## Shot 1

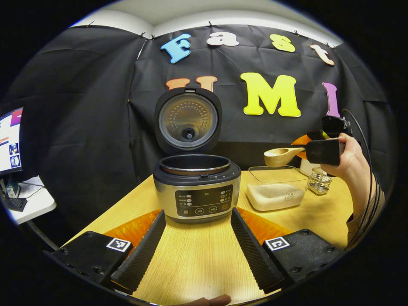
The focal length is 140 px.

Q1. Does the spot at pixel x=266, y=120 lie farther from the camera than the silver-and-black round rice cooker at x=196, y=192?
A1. Yes

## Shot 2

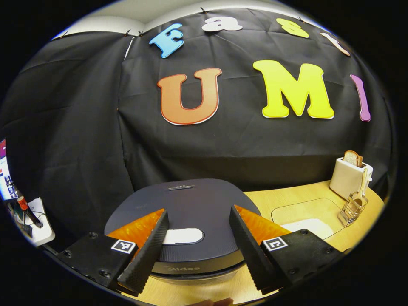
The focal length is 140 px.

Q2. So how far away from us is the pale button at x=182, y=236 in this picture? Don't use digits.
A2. Twelve centimetres

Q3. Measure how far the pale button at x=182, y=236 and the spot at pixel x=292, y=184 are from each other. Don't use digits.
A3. Fifty-five centimetres

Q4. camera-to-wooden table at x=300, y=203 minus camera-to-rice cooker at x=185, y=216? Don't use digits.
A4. Nineteen centimetres

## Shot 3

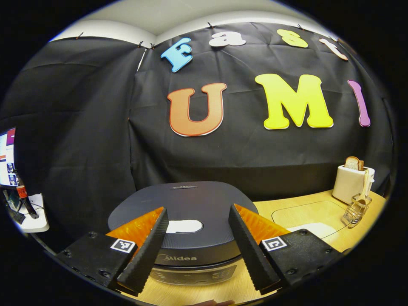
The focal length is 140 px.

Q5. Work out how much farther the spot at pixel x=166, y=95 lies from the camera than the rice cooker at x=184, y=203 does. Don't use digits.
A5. Forty-two centimetres

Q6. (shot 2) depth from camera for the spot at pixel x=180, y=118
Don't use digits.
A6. Fifty centimetres

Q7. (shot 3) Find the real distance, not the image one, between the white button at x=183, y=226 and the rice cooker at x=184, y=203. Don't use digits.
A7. Six centimetres

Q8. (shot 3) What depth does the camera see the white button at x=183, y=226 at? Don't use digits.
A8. Thirteen centimetres

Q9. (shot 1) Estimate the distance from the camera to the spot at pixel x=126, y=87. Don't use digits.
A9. Sixty-six centimetres

